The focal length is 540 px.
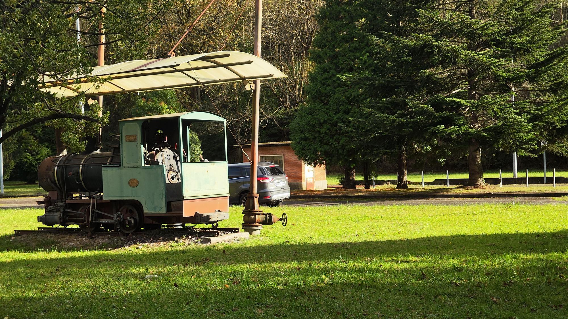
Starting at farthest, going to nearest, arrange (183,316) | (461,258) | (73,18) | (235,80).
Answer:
(235,80)
(73,18)
(461,258)
(183,316)

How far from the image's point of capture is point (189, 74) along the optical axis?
39.0 ft

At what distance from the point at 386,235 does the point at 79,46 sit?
23.0 feet

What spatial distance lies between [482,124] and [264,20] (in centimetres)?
1869

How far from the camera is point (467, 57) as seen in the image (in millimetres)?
23094

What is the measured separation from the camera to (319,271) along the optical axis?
301 inches

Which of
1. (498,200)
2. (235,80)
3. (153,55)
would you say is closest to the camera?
(235,80)

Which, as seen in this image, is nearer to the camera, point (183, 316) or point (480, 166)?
point (183, 316)

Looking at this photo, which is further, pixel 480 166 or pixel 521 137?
pixel 480 166

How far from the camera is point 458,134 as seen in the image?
77.8 feet

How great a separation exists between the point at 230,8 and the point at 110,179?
93.9 feet

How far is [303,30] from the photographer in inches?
1510

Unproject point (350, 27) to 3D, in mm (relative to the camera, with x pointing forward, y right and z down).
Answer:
(30406, 3685, -7353)

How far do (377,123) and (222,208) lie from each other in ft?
42.7

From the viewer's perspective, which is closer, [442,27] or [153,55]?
[442,27]

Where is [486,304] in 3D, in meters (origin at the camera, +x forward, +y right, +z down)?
(5.73, 2.12, 1.53)

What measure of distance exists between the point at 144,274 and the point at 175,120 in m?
5.48

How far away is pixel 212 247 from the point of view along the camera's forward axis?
10.9m

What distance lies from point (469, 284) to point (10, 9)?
835 cm

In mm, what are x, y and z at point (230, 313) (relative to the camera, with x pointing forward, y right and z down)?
(5758, -566, 1630)

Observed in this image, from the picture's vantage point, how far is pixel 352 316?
18.1 feet

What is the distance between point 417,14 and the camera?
26.7 meters

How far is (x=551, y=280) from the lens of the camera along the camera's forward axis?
661cm
